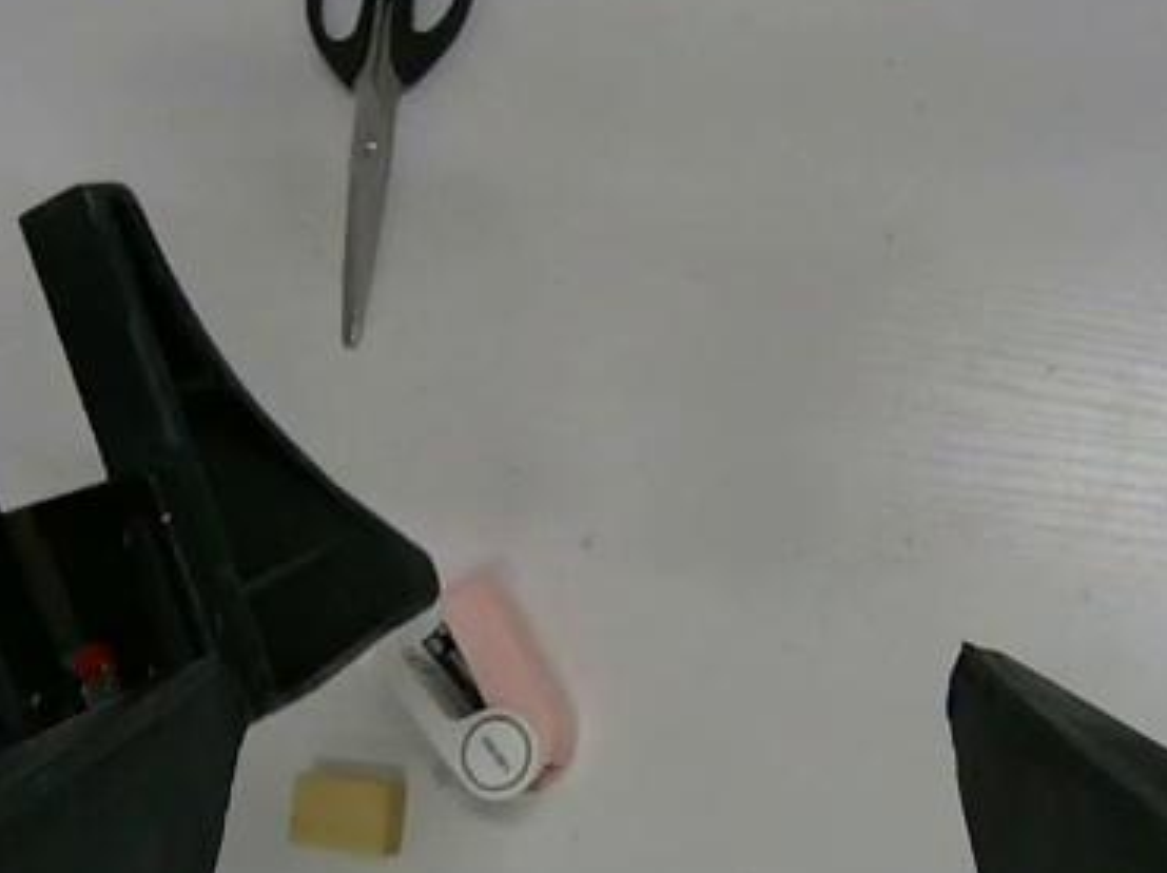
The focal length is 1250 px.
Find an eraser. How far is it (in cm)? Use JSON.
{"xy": [349, 808], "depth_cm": 37.5}
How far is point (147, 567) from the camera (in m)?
0.227
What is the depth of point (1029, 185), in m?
0.372
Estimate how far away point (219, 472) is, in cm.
24.6
